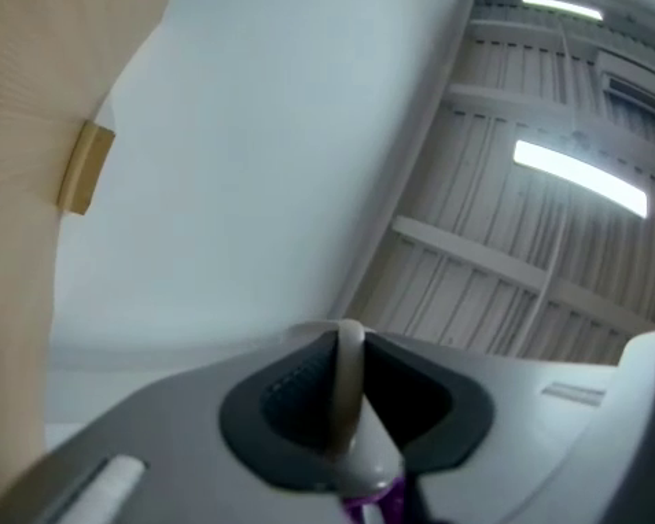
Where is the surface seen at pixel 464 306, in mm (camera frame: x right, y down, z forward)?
(1234, 437, 1666)

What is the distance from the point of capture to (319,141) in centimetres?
98.1

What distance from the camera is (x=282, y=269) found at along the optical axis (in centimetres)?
121.2

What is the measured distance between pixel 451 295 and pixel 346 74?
76.01 inches

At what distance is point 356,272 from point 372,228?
0.42 meters

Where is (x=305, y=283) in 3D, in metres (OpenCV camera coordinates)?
(-0.152, 0.149, 1.439)

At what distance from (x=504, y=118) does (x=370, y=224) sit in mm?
2063

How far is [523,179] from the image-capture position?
1.44 metres

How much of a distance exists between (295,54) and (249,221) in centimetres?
79.4

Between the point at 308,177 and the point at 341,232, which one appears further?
the point at 341,232

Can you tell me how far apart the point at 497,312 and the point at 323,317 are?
1.57 m

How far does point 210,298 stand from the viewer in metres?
0.93

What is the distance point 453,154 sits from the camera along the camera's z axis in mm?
1845

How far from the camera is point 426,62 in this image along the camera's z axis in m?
1.35

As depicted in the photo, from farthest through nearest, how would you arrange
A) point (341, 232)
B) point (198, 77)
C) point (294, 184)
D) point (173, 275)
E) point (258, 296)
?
point (341, 232) > point (258, 296) > point (294, 184) > point (173, 275) > point (198, 77)

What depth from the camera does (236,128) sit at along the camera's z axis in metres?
0.66

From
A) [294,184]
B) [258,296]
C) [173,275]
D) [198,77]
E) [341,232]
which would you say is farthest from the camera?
[341,232]

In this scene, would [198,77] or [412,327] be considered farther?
[412,327]

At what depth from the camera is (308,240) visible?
1.27 meters

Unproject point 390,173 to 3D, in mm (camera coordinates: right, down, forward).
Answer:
(565, -786, 1683)

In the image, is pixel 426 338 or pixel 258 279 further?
pixel 426 338

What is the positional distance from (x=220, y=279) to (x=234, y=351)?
544mm

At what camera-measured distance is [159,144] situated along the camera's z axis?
0.50 meters
